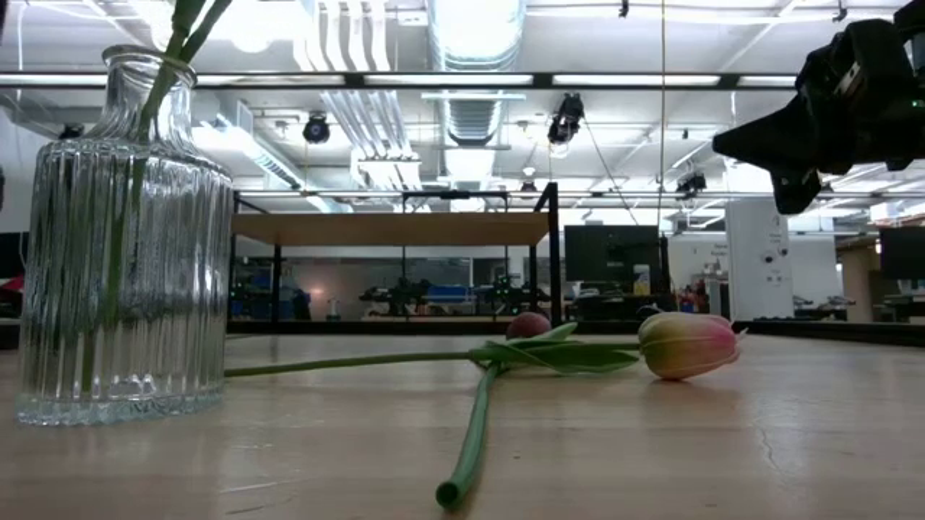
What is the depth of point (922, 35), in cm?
38.2
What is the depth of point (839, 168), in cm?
39.9
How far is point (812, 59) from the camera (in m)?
0.42
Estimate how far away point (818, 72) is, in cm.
41.7
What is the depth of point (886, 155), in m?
0.38
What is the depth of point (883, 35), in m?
0.32
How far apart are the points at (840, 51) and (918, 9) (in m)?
0.11
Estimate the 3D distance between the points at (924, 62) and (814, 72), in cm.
7.2
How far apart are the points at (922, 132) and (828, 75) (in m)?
0.09
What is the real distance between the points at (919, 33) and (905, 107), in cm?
7.9
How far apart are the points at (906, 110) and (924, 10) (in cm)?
9.5
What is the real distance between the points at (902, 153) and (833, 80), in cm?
8.2
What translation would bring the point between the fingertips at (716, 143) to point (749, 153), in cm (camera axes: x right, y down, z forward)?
2.4, 1.1, -1.0
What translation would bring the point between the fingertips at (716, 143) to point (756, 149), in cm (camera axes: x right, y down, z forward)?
2.3, 1.0, -2.1
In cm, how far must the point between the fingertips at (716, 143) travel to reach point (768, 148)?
4.1
